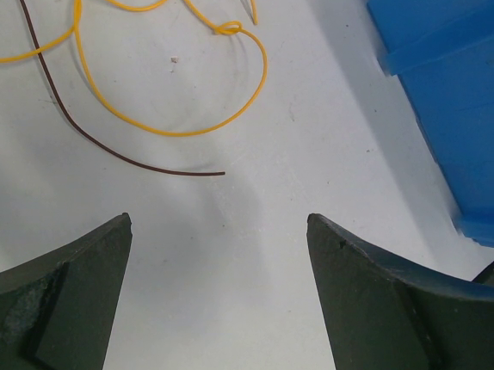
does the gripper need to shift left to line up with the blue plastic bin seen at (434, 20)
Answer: No
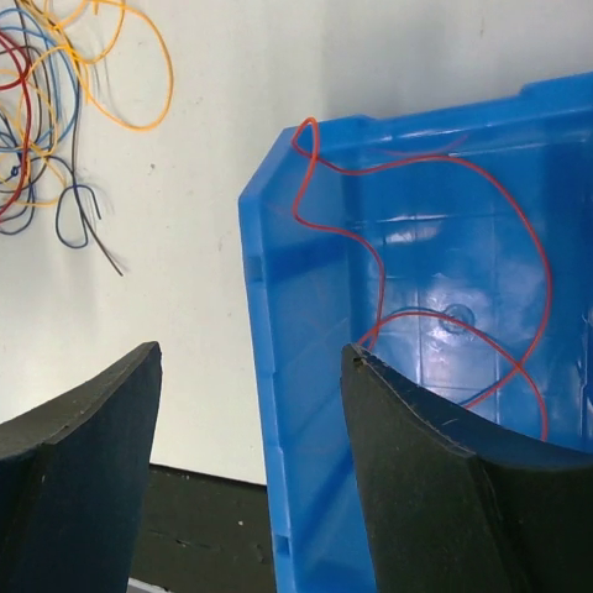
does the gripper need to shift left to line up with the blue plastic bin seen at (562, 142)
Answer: No
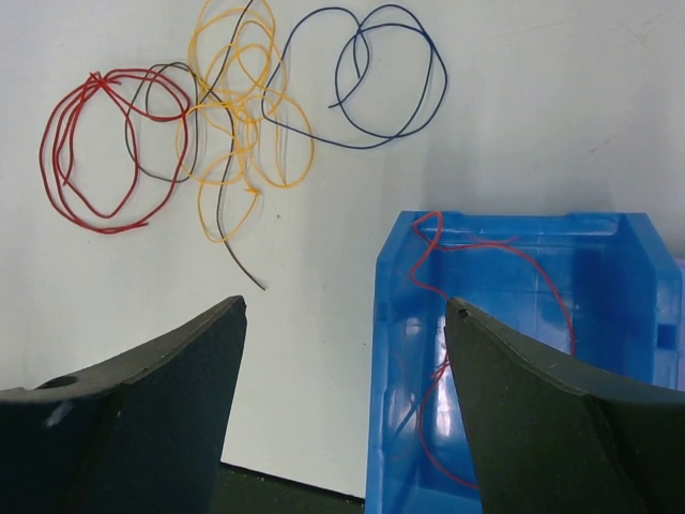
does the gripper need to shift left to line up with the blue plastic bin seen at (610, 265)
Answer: No
